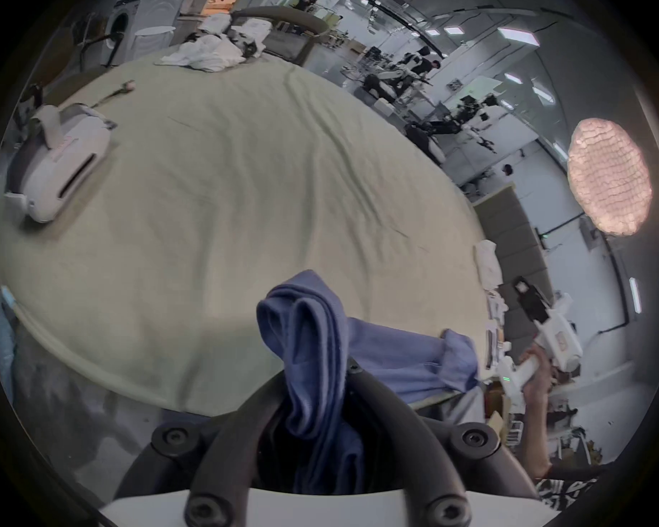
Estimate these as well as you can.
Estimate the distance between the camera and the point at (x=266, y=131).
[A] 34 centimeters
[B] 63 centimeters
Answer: A
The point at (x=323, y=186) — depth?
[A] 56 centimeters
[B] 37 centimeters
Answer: B
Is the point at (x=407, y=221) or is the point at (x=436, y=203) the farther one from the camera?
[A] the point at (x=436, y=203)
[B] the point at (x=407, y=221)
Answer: A
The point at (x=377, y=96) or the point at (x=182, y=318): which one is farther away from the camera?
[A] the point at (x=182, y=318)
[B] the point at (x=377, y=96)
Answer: B
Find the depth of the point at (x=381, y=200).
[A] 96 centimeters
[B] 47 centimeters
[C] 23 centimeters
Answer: B
